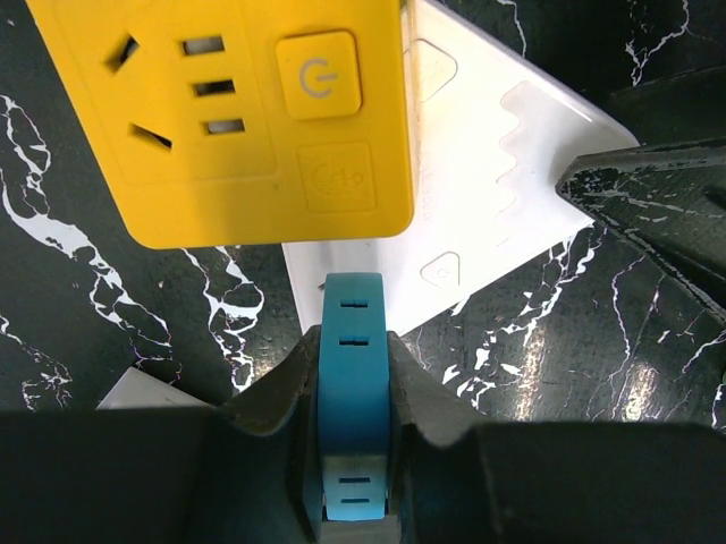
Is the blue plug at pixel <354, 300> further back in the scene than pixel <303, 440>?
Yes.

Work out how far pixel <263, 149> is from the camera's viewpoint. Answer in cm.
~7.5 cm.

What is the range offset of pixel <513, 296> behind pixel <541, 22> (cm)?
~6.0 cm.

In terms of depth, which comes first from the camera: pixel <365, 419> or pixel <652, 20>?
Pixel <365, 419>.

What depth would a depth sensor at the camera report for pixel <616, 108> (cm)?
~14.5 cm.

